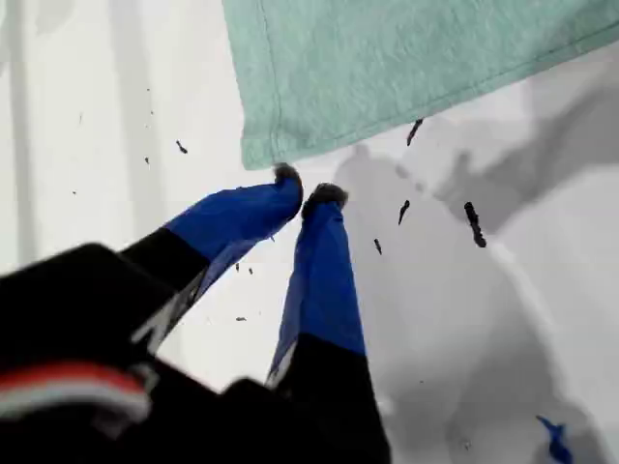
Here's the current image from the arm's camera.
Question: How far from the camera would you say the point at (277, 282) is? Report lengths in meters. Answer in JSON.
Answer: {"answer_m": 0.218}

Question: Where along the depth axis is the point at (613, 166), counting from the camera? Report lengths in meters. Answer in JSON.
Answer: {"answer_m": 0.136}

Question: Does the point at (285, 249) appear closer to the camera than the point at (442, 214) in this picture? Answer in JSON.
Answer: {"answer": false}

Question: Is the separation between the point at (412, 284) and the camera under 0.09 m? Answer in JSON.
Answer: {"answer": false}

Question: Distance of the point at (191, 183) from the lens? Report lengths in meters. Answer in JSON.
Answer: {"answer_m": 0.251}

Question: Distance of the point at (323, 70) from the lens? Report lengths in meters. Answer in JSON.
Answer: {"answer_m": 0.194}

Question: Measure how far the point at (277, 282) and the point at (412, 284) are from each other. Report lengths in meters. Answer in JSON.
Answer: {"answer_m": 0.068}

